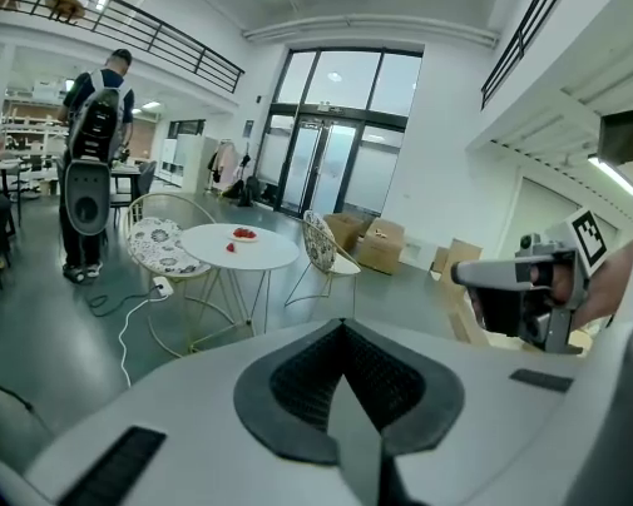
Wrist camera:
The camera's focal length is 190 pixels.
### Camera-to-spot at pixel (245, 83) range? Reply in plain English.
The image puts the spot at pixel (245, 83) at a depth of 12.9 feet.

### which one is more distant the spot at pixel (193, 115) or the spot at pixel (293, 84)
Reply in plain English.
For the spot at pixel (193, 115) versus the spot at pixel (293, 84), the deeper object is the spot at pixel (193, 115).

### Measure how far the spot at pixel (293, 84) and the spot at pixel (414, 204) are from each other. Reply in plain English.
The straight-line distance between the spot at pixel (293, 84) and the spot at pixel (414, 204) is 14.0 feet.

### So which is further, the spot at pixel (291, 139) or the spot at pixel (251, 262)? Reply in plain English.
Checking the spot at pixel (291, 139) against the spot at pixel (251, 262), the farther from the camera turns out to be the spot at pixel (291, 139).

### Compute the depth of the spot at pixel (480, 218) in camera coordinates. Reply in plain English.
Seen from the camera, the spot at pixel (480, 218) lies at a depth of 8.8 feet.

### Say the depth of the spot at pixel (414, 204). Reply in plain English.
The estimated depth of the spot at pixel (414, 204) from the camera is 10.4 feet.

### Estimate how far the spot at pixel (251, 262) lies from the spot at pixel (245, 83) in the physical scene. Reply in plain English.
The real-world distance between the spot at pixel (245, 83) and the spot at pixel (251, 262) is approximately 19.7 feet.

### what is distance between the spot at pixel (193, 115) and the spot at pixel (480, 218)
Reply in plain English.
Between the spot at pixel (193, 115) and the spot at pixel (480, 218), the distance is 26.4 feet.

